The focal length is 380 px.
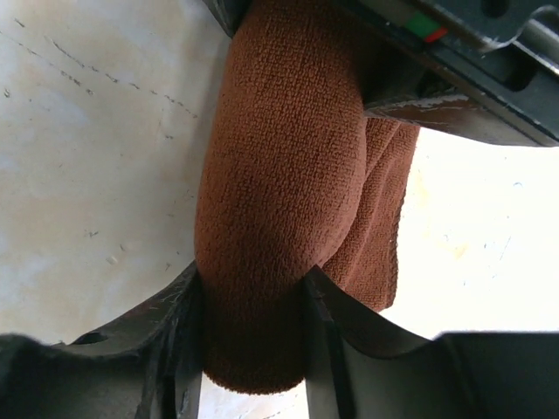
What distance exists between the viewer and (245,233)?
11.7cm

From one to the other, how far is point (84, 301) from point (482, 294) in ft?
1.01

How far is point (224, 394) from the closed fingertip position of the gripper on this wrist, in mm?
76

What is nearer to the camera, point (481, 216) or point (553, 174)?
point (481, 216)

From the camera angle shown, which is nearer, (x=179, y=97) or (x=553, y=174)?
(x=179, y=97)

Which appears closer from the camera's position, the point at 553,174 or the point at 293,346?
the point at 293,346

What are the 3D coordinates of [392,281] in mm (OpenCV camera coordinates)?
(58, 37, 198)

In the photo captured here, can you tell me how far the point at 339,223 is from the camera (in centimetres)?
12.8

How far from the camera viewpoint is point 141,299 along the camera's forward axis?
14.1 cm

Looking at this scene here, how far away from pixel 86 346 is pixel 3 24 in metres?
0.09

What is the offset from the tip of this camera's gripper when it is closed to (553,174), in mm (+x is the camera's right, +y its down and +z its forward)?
(256, -53, 197)

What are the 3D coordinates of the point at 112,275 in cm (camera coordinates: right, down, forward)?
(-6.0, 2.4, 13.2)

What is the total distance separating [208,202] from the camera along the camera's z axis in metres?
0.12

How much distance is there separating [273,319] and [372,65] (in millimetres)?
88

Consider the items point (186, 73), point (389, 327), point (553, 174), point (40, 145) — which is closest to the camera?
point (389, 327)

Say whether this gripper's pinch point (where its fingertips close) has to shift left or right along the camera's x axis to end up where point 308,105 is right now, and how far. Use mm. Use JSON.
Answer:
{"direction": "right", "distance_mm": 18}

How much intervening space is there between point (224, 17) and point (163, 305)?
0.09 m

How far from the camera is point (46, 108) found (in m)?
0.11

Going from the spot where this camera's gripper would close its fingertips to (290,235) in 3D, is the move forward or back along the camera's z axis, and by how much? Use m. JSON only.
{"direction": "back", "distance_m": 0.031}

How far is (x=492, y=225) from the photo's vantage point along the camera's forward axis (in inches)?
11.71

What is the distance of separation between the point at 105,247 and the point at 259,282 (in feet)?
0.18

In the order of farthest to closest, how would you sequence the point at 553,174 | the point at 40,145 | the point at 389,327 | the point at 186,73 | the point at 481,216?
the point at 553,174 > the point at 481,216 > the point at 186,73 > the point at 40,145 > the point at 389,327

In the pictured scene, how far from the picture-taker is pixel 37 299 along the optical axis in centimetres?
11.9

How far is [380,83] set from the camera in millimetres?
122

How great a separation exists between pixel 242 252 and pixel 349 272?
0.08m

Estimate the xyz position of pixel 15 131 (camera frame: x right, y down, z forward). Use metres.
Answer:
(-0.076, -0.022, 0.105)

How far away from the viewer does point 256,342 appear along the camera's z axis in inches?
4.65
